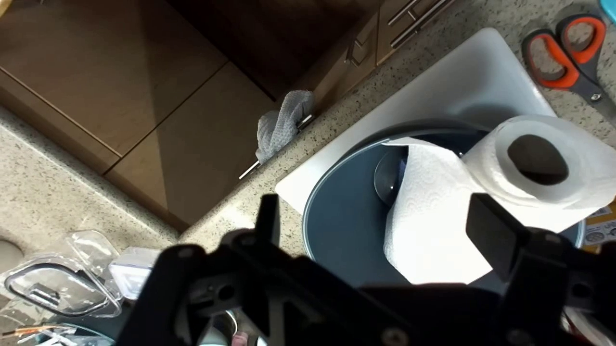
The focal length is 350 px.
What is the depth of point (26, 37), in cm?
73.3
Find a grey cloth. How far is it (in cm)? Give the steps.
Position in the image: (276, 128)
Endpoints: (258, 144), (313, 95)
Span in pixels = √((313 - 258)² + (144 - 95)²) = 74 px
Actual span ≈ 13.6 cm
Distance = focal length × actual span / span in pixels = 350 × 13.6 / 74 = 64.3 cm
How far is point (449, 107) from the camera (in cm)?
43.3
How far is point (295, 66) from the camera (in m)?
1.303
